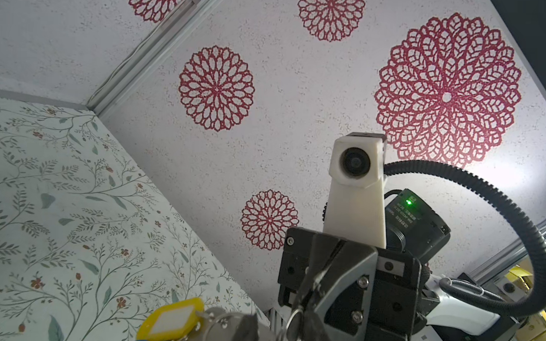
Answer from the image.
Is it more than 1.6 metres from the camera to the spot at pixel (x=265, y=189)?
no
The spot at pixel (x=106, y=103) is it farther from camera than the spot at pixel (x=387, y=292)?
yes
Kindly provide the distance between the spot at pixel (x=379, y=315) and the spot at pixel (x=65, y=143). I need it in metres.
roughly 0.597 metres
